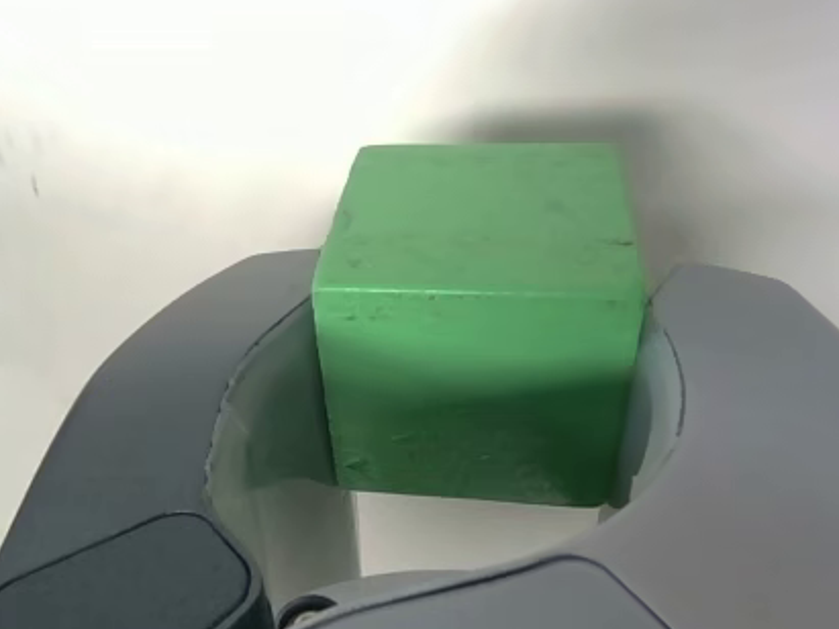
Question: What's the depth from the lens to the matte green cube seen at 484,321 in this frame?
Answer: 9.5 cm.

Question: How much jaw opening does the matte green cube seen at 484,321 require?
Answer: 3.9 cm.

